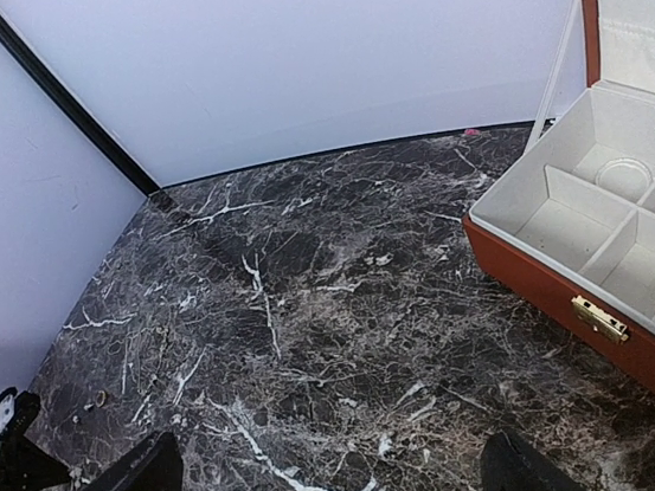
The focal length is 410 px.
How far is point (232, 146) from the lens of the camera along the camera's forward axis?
652mm

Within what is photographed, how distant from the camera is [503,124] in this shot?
0.400 meters

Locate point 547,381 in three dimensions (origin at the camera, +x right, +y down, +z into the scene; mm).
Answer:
(137, 84, 217)

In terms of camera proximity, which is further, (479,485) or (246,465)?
(246,465)

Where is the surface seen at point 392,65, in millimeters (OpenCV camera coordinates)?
(71, -197, 412)

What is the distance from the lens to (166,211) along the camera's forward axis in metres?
0.715

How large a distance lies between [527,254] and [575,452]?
0.121 meters

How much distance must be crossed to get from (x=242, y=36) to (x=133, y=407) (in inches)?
18.34

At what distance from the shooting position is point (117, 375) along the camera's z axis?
1.526ft

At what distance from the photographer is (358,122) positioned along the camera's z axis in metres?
0.504

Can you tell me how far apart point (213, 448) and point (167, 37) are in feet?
1.727

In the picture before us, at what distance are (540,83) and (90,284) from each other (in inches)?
32.20

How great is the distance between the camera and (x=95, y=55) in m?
0.583

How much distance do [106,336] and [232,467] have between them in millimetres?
365

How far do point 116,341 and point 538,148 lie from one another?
56.2cm

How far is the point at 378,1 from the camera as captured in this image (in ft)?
1.162

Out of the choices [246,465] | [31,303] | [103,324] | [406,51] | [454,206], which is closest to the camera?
[246,465]

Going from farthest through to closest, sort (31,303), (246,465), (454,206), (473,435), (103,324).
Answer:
(31,303), (103,324), (454,206), (246,465), (473,435)

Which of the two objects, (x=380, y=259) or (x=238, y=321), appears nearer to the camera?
(x=380, y=259)

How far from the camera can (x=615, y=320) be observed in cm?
16.6

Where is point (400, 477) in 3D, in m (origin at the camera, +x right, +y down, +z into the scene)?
(0.047, 0.148, 0.227)

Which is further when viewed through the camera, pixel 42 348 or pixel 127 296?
pixel 42 348

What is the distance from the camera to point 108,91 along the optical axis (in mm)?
658
